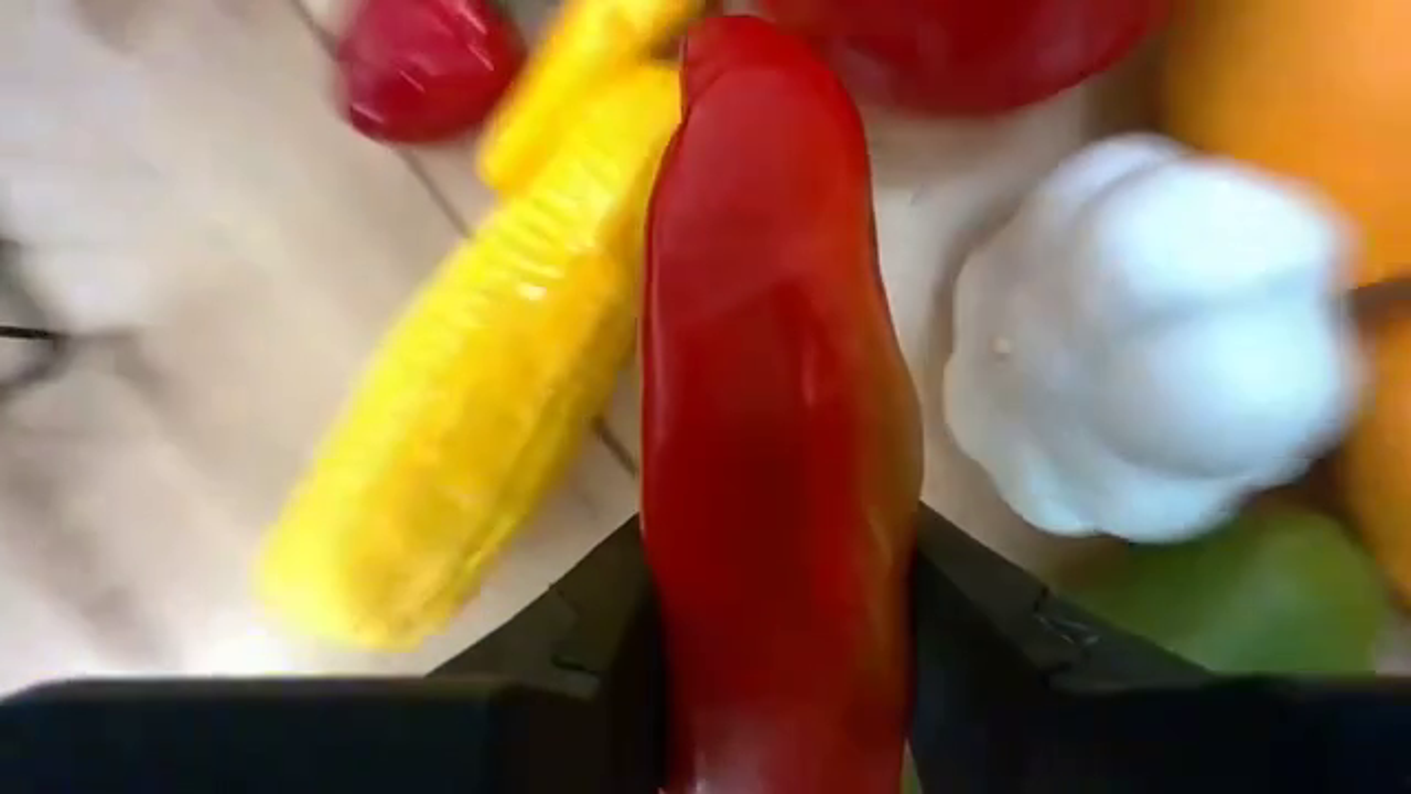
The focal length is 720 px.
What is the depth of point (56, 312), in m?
0.163
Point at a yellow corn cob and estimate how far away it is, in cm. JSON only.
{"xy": [477, 378], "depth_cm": 12.0}
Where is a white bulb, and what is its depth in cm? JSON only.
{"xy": [1147, 331], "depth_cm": 8.9}
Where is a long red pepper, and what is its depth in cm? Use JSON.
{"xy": [770, 398], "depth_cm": 7.3}
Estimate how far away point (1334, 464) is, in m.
0.114
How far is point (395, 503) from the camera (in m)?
0.121
